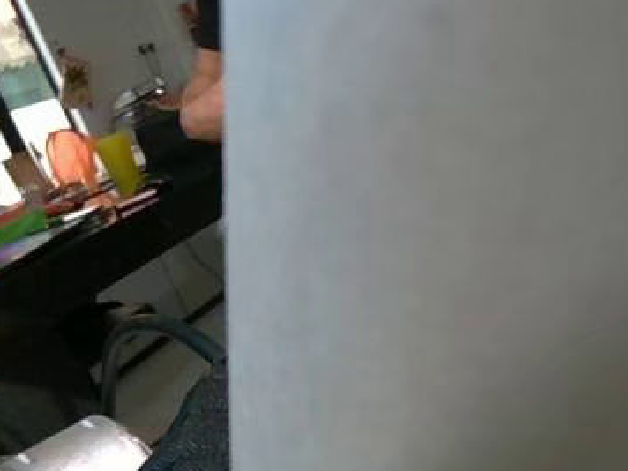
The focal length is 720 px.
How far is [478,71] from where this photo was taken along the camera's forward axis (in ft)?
0.150

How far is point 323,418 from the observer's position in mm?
53

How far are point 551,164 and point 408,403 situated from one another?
0.77 inches

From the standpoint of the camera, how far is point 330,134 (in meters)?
0.049

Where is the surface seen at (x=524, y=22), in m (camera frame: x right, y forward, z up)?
(0.013, 0.045, 0.013)

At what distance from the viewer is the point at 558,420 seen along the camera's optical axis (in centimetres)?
4.9

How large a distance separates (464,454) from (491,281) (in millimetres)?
13

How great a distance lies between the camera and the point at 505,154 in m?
0.046

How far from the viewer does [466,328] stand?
48 millimetres

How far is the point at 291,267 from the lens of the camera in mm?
52

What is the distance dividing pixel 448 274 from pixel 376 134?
1.1cm

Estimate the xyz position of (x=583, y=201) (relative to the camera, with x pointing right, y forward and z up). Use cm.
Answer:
(1.7, 4.6, 0.2)

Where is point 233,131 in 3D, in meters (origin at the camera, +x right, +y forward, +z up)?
(-0.006, 0.054, 0.008)

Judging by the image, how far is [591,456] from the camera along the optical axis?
4.9cm

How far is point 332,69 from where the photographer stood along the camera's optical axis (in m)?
0.048
